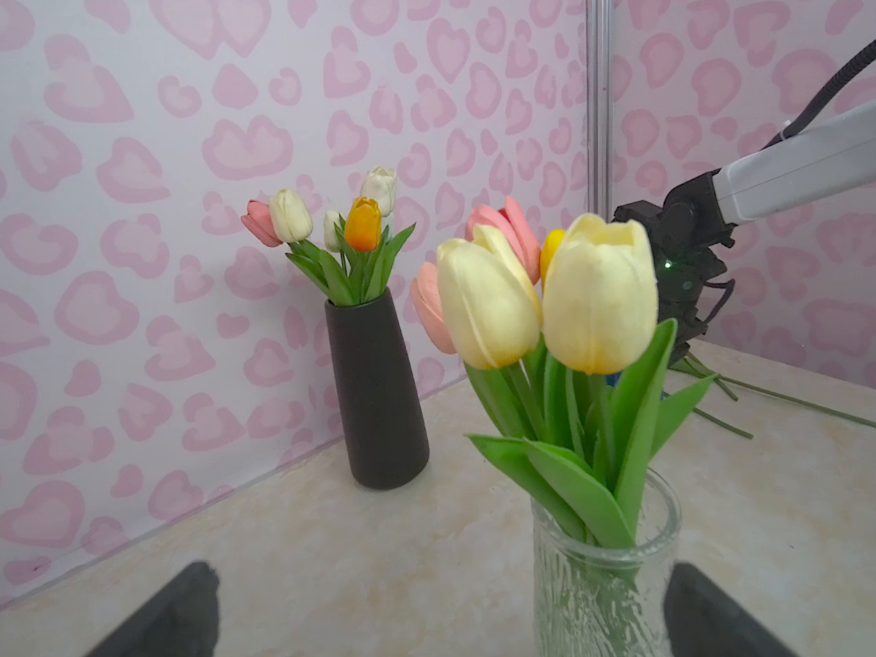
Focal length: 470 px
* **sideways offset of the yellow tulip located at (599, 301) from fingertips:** Right 5 centimetres.
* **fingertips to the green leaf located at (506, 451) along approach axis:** 7 centimetres.
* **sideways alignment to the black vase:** Left 6 centimetres.
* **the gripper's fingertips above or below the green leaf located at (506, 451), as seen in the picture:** Below.
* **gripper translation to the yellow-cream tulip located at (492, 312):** Right 2 centimetres, up 2 centimetres and forward 7 centimetres.
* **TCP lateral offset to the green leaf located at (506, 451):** Right 3 centimetres.
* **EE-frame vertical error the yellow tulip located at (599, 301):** Up 4 centimetres.
